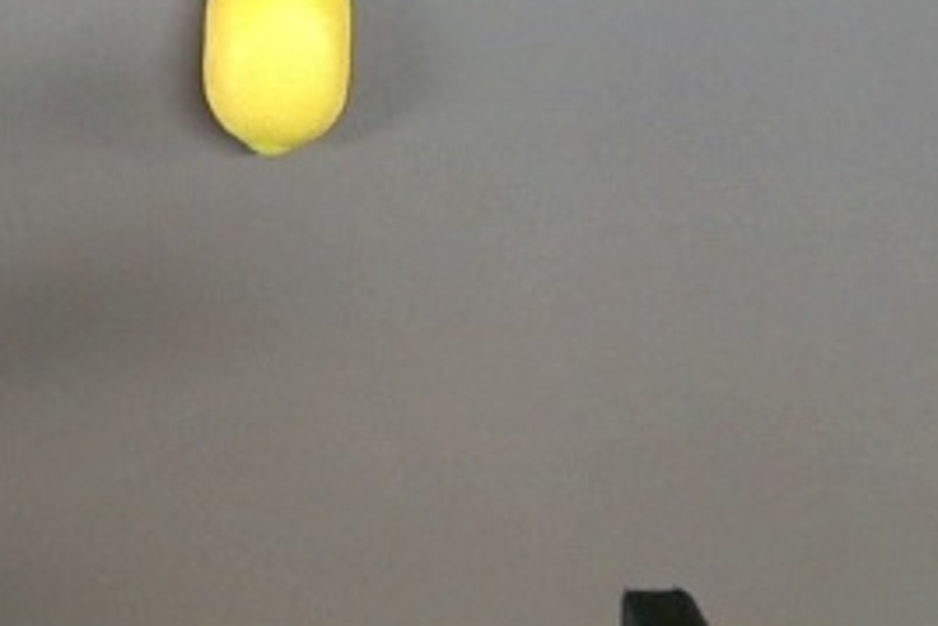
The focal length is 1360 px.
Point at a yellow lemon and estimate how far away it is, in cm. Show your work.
Location: (281, 19)
Opposite edges: (204, 38), (348, 38)
Apparent size = 348 − 204 = 144 px
True size ≈ 5.8 cm
Depth = focal length × true size ÷ apparent size = 1360 × 5.8 ÷ 144 = 54.8 cm
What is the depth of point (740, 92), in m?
0.590
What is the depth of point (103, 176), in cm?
59.4
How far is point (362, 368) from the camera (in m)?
0.609
